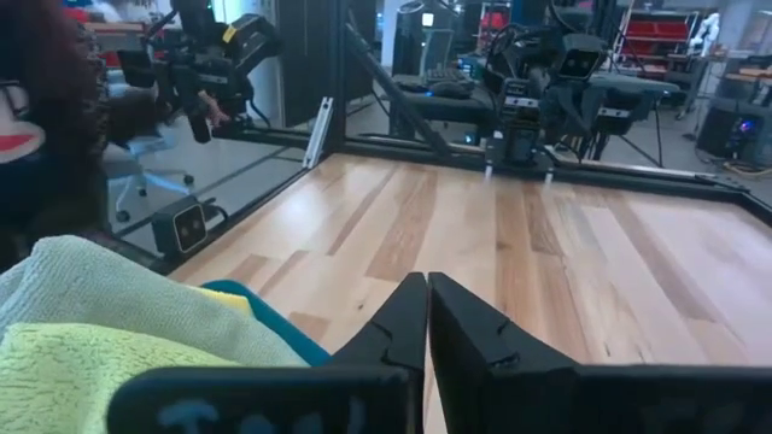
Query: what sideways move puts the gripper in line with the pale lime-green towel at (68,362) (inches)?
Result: 5.5in left
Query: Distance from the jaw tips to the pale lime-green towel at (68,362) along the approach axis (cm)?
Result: 2.8cm
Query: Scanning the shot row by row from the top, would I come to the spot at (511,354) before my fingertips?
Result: no
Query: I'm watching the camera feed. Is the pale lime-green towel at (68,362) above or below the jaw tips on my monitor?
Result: below
